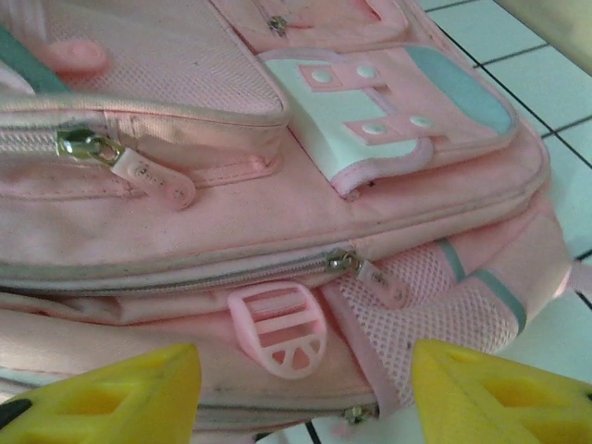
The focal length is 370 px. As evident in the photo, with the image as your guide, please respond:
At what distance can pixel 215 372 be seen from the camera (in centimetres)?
13.1

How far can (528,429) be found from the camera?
56 millimetres

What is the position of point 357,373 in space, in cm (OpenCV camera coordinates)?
(2.6, 6.3, 15.4)

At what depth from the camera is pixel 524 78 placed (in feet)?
1.17

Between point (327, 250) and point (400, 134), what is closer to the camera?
point (327, 250)

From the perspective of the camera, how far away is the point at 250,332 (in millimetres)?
138

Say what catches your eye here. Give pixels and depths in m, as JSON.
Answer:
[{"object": "white patches", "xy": [314, 102], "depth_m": 0.211}]

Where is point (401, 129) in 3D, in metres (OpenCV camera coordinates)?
(0.058, -0.053, 0.200)

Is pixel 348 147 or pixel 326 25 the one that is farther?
pixel 326 25

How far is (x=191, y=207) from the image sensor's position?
0.496 ft

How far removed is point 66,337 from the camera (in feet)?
0.39

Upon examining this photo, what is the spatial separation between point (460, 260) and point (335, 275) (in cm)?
7.7

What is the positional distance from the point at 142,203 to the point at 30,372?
0.221 ft

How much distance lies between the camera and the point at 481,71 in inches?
14.11

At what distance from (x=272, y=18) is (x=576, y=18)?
344mm

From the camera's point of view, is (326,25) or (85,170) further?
(326,25)

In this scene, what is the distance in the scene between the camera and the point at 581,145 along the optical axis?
31.5 cm

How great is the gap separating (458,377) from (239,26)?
0.870ft
